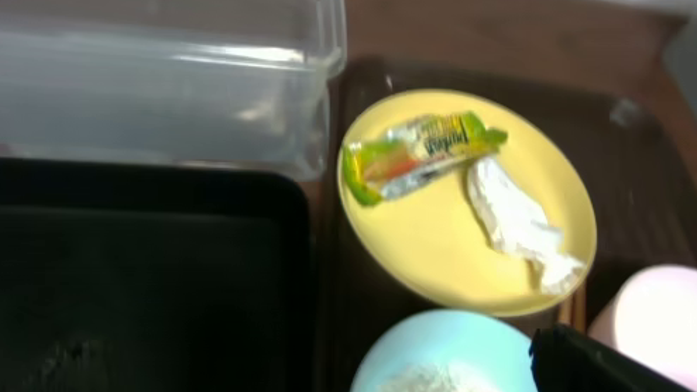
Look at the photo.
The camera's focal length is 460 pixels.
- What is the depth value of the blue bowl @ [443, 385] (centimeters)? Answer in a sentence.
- The distance from the camera to the blue bowl @ [443, 385] is 25.7 cm.
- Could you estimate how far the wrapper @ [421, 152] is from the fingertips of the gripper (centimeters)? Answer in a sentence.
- Distance from the claw tips to the wrapper @ [421, 152] is estimated at 26.1 cm.
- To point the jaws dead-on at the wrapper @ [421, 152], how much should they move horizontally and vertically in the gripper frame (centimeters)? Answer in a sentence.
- To line the gripper up with the wrapper @ [421, 152] in its own frame, it should move 7.4 cm right and 5.3 cm down.
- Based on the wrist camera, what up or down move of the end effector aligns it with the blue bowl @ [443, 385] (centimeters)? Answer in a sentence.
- In the tool frame, the up-or-down offset from the tool line to the blue bowl @ [443, 385] is 14.0 cm down.
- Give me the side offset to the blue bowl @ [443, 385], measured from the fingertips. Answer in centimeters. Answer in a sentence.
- The lateral offset of the blue bowl @ [443, 385] from the gripper fingertips is 7.0 cm right.
